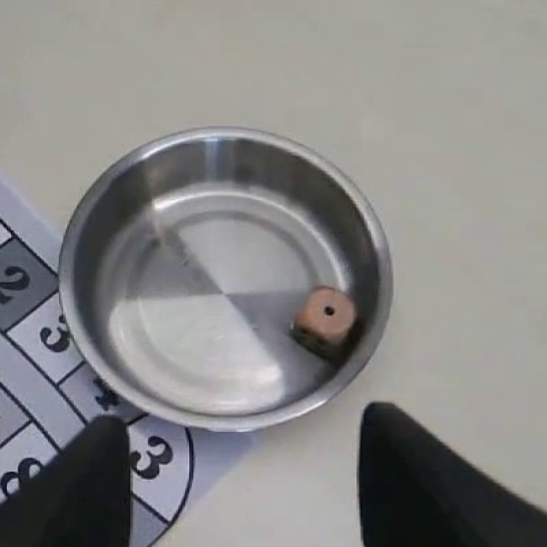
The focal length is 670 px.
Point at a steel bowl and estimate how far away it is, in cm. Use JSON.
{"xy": [199, 243], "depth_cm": 42.1}
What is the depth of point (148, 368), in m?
0.388
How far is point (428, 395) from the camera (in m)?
0.388
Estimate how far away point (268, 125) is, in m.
0.458
